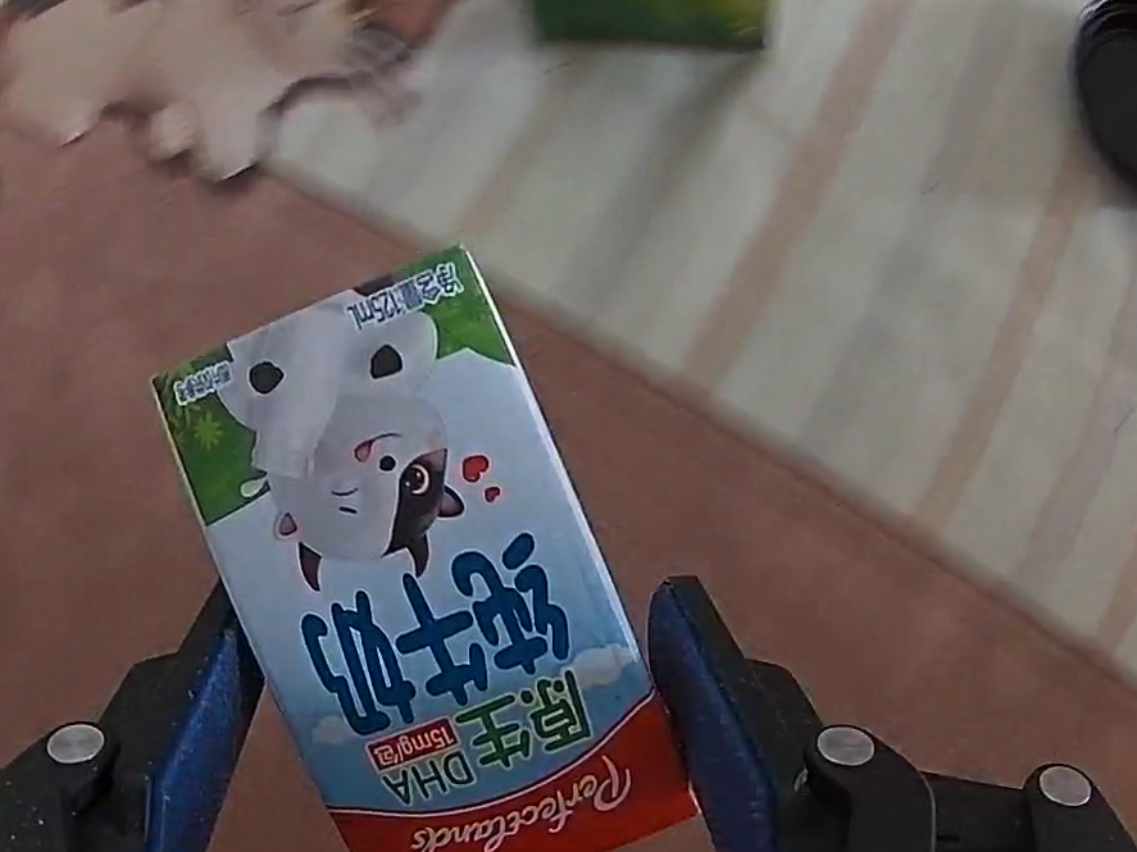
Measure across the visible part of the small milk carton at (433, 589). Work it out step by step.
Actual span ≈ 4.7 cm
Edges: (261, 663), (587, 525)
Apparent span = √((587 - 261)² + (663 - 525)²) = 354 px
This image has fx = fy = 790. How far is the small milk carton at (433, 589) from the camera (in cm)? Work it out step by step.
Distance from the camera = focal length × actual span / apparent span = 790 × 4.7 / 354 = 10.5 cm
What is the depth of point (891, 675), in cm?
19.4
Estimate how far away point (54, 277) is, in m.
0.295
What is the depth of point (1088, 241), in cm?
19.4
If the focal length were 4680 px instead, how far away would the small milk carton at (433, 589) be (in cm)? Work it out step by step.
Distance from the camera = focal length × actual span / apparent span = 4680 × 4.7 / 354 = 62.1 cm
